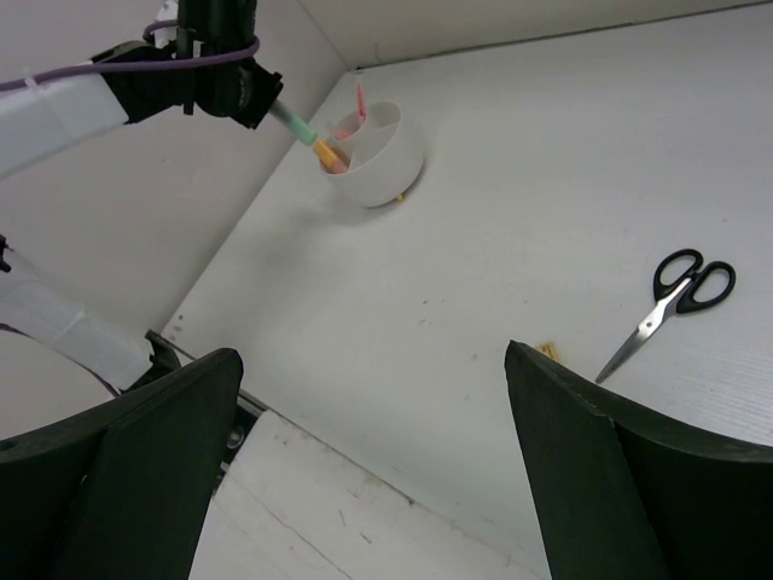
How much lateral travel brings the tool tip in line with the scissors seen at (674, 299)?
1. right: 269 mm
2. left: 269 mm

1

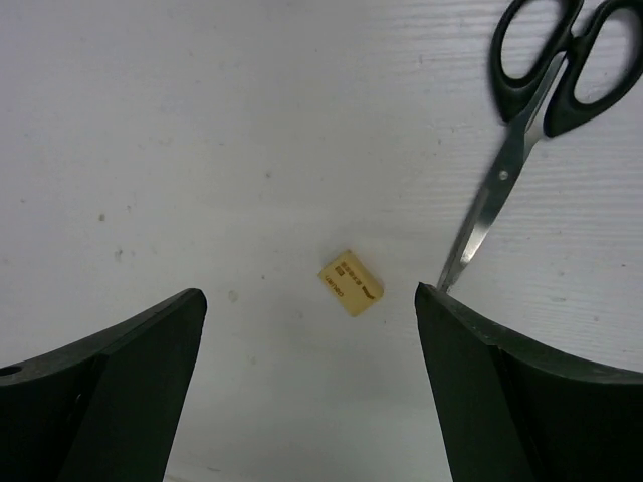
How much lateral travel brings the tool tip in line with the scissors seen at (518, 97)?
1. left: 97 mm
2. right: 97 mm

2

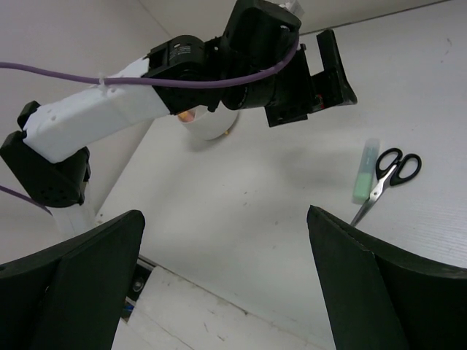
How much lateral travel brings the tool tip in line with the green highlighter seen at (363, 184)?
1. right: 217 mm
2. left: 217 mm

1

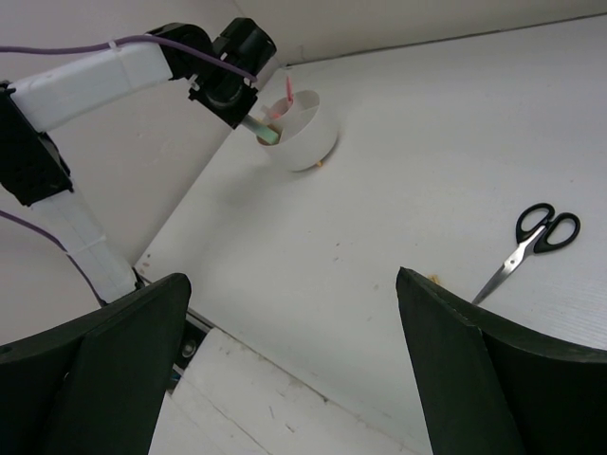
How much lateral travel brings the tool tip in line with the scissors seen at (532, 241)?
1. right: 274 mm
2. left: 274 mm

1

